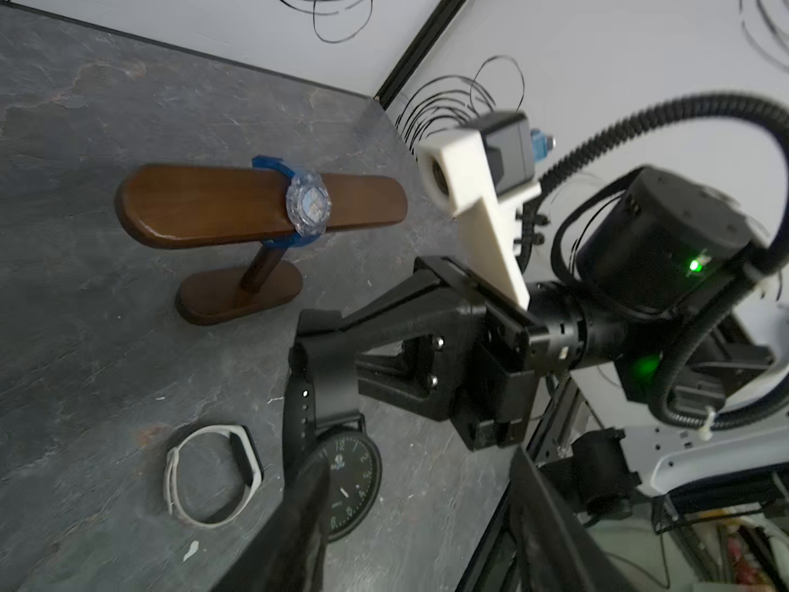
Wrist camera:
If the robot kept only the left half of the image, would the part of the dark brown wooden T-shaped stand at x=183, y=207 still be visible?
Yes

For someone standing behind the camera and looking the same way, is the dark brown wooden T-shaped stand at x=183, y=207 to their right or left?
Left

